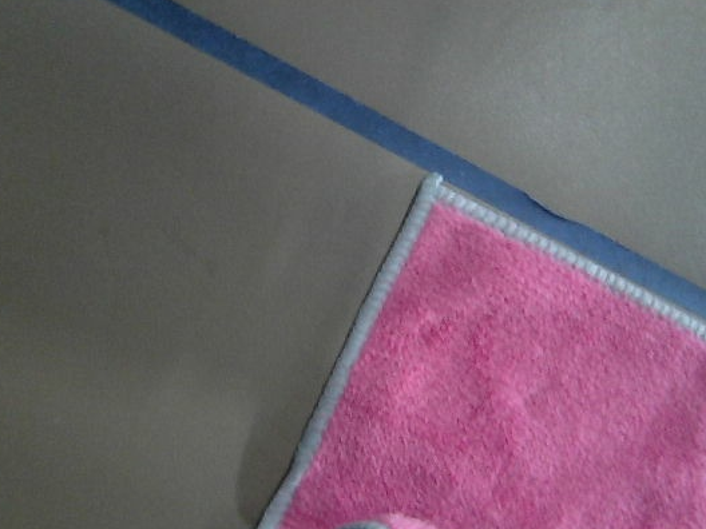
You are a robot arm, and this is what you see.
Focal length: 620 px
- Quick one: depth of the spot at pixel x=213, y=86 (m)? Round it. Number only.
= 0.21
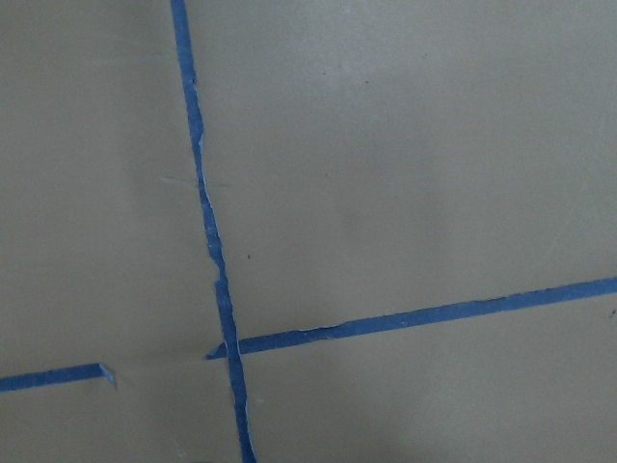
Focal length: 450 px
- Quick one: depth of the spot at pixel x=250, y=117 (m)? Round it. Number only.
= 0.30
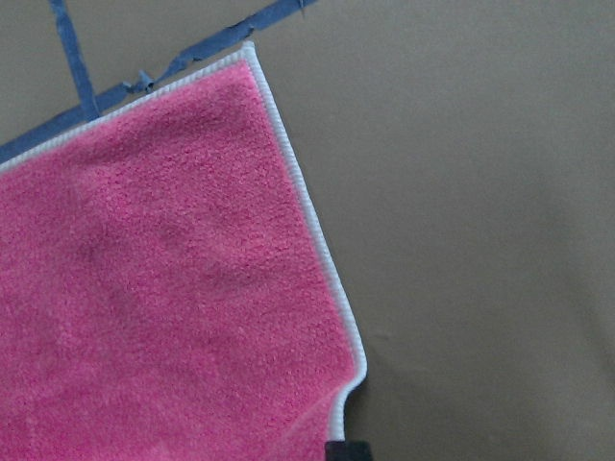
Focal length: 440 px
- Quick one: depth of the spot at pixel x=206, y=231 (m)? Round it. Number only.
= 0.23
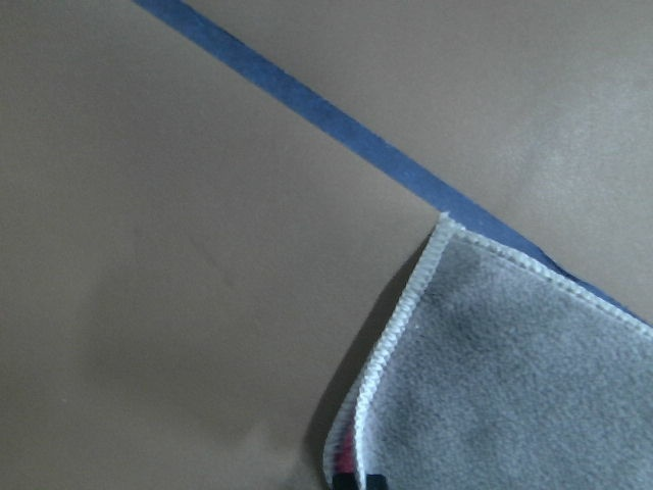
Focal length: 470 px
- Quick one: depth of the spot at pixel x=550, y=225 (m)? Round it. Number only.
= 0.18
